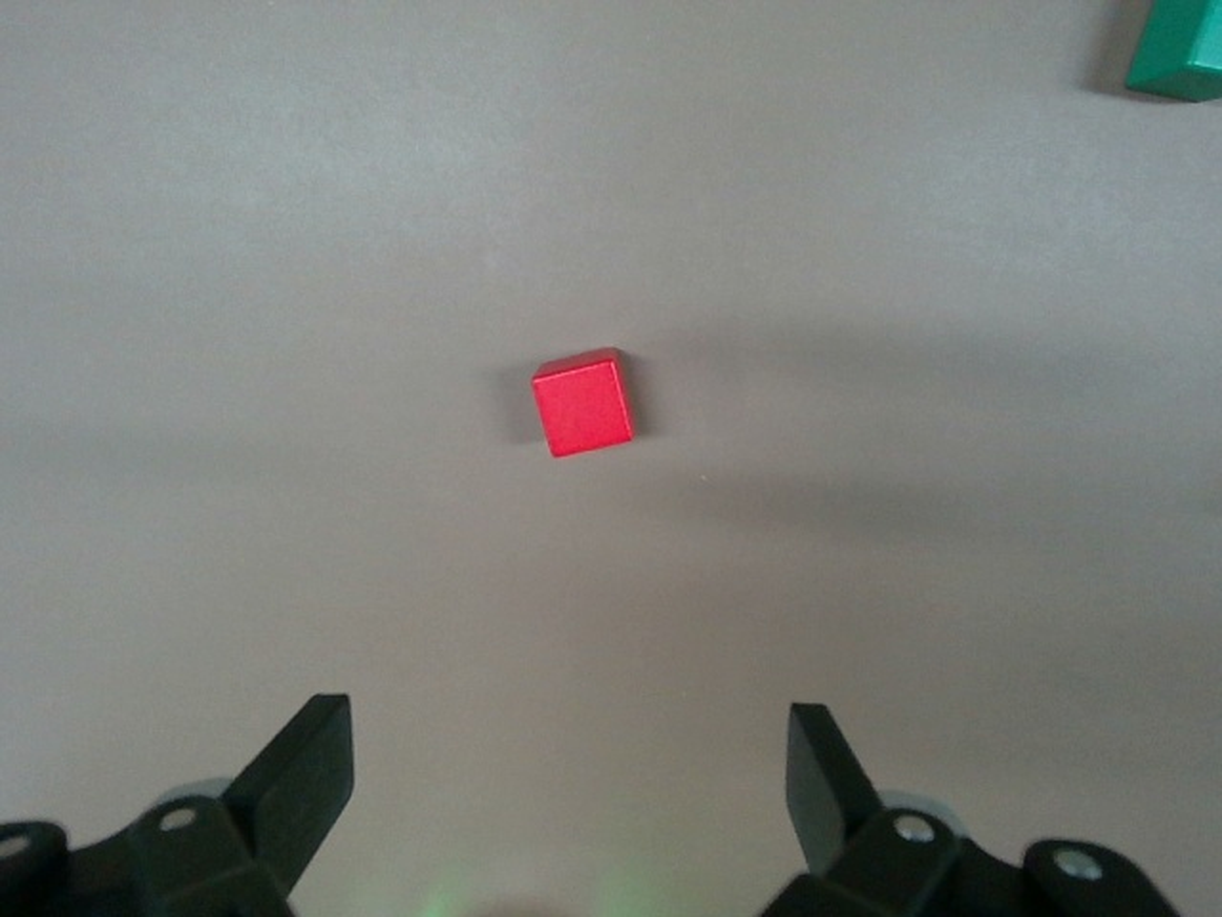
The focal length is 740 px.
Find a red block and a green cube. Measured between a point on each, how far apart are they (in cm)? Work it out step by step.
Red block: pixel (579, 390), depth ~ 42.3 cm
Green cube: pixel (1177, 62), depth ~ 38.4 cm
Offset across the image ~ 35.5 cm
Depth offset = 42.3 - 38.4 = 3.9 cm
Total distance = sqrt(offset across the image**2 + depth offset**2) = sqrt(35.5**2 + 3.9**2) = 35.7 cm
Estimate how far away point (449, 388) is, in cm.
47.4
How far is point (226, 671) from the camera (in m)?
0.54
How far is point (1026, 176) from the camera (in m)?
0.43
